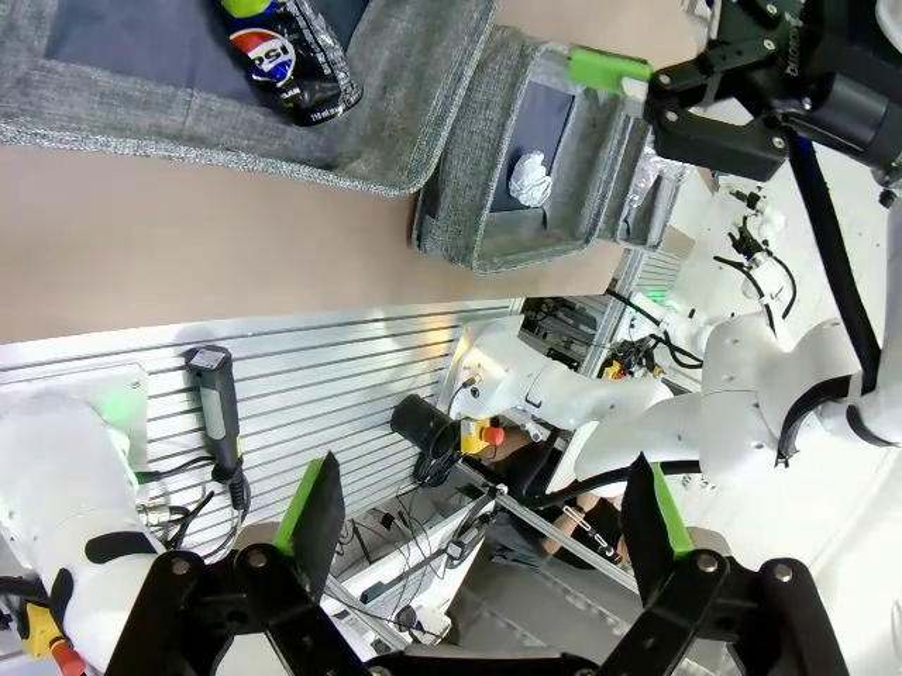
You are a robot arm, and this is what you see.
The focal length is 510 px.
The direct distance between the grey woven fabric bin seen at x=412, y=49 and the white tissue seen at x=530, y=182 works out to 10 inches.
To grasp the white tissue seen at x=530, y=182, the gripper must open about 2 inches.
Of the grey woven fabric bin seen at x=412, y=49 and the white tissue seen at x=530, y=182, the more distant from the viewpoint is the white tissue.
